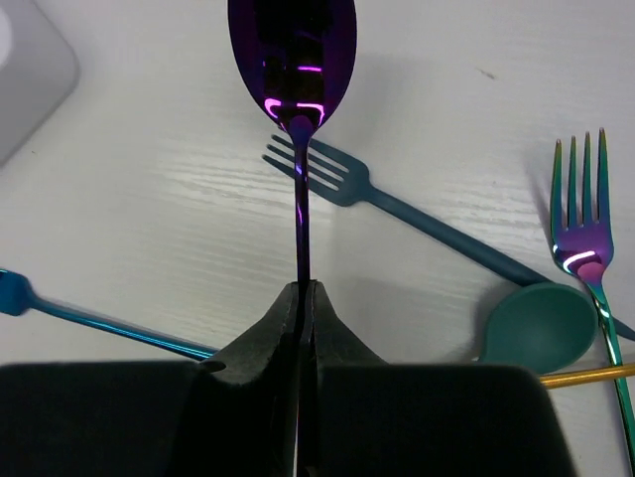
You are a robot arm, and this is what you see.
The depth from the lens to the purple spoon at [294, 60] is 120mm.
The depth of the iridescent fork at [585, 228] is 165mm.
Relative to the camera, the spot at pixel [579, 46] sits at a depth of 165mm.
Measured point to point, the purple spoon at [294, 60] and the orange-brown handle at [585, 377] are 174mm apart.
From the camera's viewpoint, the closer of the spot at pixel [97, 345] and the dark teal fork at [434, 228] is the dark teal fork at [434, 228].
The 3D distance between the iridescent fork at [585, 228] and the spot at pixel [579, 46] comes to 77mm.
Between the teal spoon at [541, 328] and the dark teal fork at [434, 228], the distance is 63mm.
